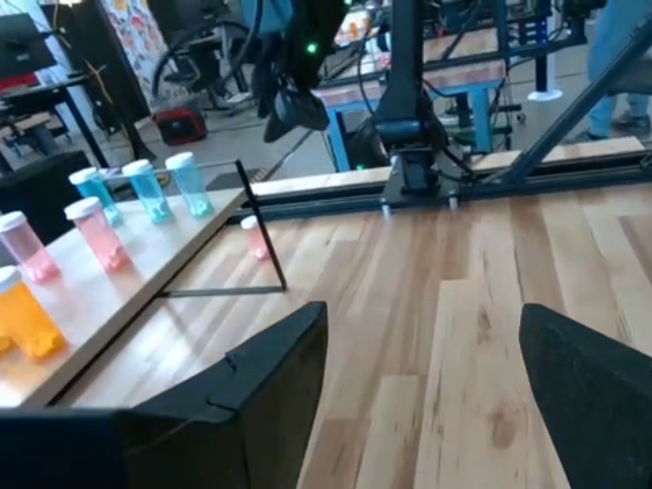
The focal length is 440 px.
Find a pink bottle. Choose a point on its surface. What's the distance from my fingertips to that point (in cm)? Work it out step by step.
Where the fingertips would meet: at (433, 325), depth ≈ 11.0 cm
Pink bottle: at (11, 228), depth ≈ 37.3 cm
Forward = object depth - fingertip depth = 37.3 - 11.0 = 26.3 cm
Right of the fingertips ≈ -33.7 cm
Down from the fingertips ≈ -3.6 cm
Straight-line distance = √(forward² + right² + down²) = √(26.3² + (-33.7)² + (-3.6)²) = 42.9 cm
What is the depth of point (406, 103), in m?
0.603
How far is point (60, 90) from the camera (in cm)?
362.9
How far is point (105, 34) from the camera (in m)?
4.140
